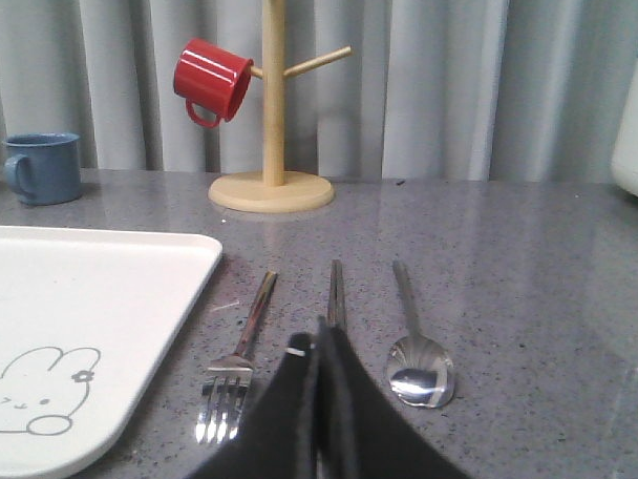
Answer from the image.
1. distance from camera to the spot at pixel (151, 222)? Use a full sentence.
The spot at pixel (151, 222) sits 0.518m from the camera.
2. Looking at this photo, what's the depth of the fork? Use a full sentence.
The fork lies at roughly 0.293m from the camera.
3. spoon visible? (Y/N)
Y
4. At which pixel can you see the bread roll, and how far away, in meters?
The camera can't see the bread roll from here.
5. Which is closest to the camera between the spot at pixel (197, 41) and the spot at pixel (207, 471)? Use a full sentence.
Between the spot at pixel (207, 471) and the spot at pixel (197, 41), the nearer to the camera turns out to be the spot at pixel (207, 471).
